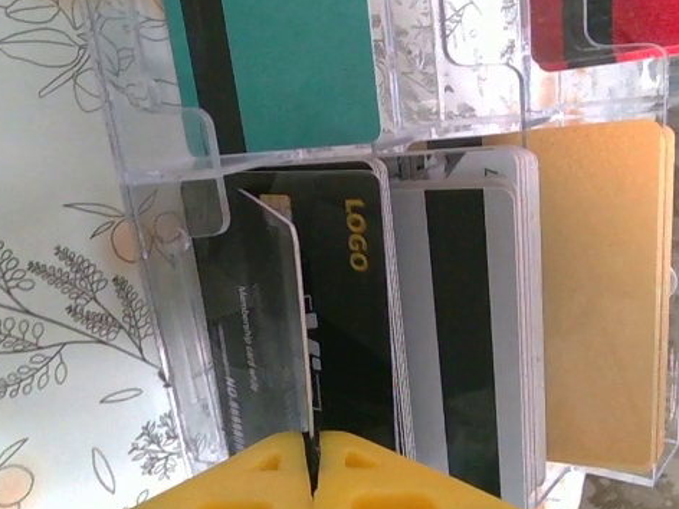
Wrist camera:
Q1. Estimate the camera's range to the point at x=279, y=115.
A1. 0.126 meters

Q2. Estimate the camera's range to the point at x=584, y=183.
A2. 0.126 meters

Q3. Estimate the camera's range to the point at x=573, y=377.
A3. 0.139 meters

